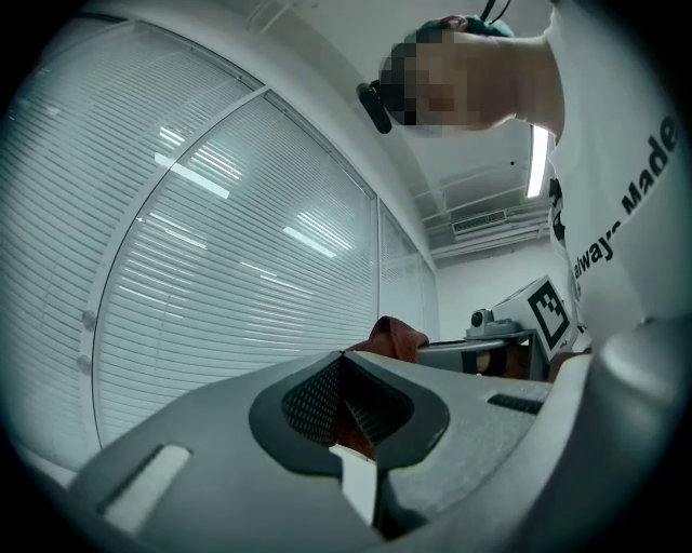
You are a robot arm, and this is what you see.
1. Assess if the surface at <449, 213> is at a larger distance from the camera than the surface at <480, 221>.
Yes.
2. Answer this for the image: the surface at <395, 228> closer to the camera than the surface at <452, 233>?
Yes.
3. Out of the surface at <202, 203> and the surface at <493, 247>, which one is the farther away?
surface at <493, 247>
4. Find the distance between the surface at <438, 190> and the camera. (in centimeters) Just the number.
236
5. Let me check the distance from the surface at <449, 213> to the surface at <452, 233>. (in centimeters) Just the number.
47
